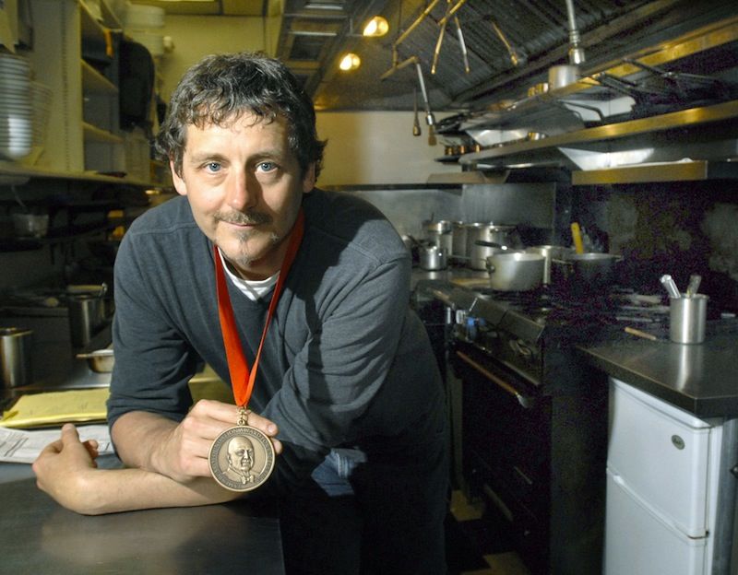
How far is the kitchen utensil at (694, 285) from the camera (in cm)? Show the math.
Endpoints: (697, 274), (690, 297)
Physical span ≈ 7.5 cm
Span in pixels = sqrt((697 - 690)^2 + (297 - 274)^2) = 24 px
Focal length ≈ 670 px
Depth = focal length * physical span / span in pixels = 670 * 7.5 / 24 = 209.4 cm
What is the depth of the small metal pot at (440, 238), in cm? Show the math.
Endpoints: (448, 220), (448, 255)
Physical span ≈ 25.0 cm
Span in pixels = 255 - 220 = 35 px
Depth = focal length * physical span / span in pixels = 670 * 25.0 / 35 = 478.6 cm
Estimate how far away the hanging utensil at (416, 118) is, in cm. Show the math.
Endpoints: (416, 89), (416, 136)
Physical span ≈ 31.0 cm
Span in pixels = 136 - 89 = 47 px
Depth = focal length * physical span / span in pixels = 670 * 31.0 / 47 = 441.9 cm
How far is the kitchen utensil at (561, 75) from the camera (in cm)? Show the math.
Endpoints: (547, 77), (579, 77)
Physical span ≈ 13.8 cm
Span in pixels = 579 - 547 = 32 px
Depth = focal length * physical span / span in pixels = 670 * 13.8 / 32 = 288.9 cm
